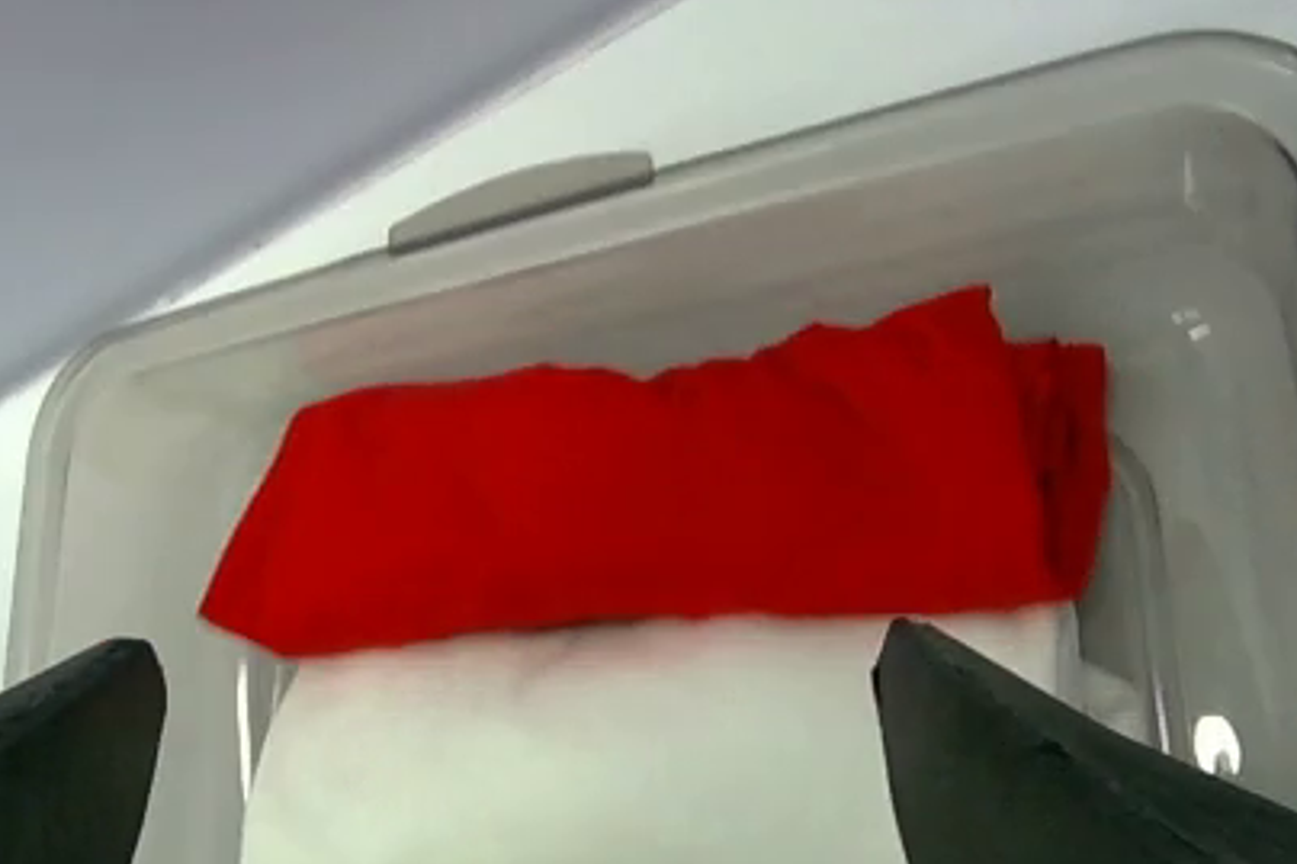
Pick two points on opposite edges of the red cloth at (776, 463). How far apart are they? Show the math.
Actual span ≈ 26.0 cm
Opposite edges: (253, 498), (1106, 441)
Span in the image = √((1106 − 253)² + (498 − 441)²) = 855 px
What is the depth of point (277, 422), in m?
0.50
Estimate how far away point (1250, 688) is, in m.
0.30
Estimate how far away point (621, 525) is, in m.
0.35
